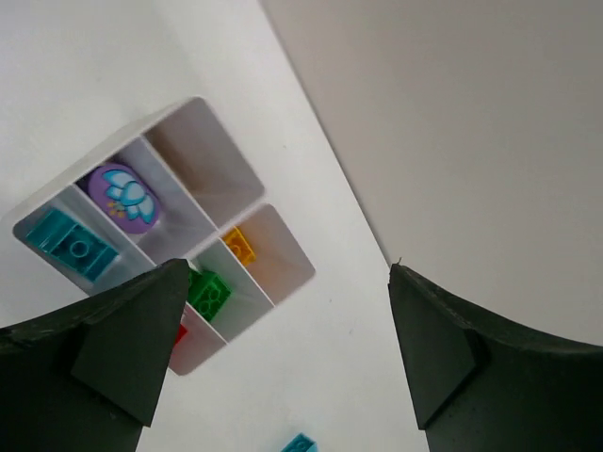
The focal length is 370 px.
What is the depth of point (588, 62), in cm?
30.6
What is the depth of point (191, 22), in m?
0.389
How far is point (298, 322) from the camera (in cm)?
53.1
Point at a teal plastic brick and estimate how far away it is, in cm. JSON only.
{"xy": [57, 234], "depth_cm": 26.4}
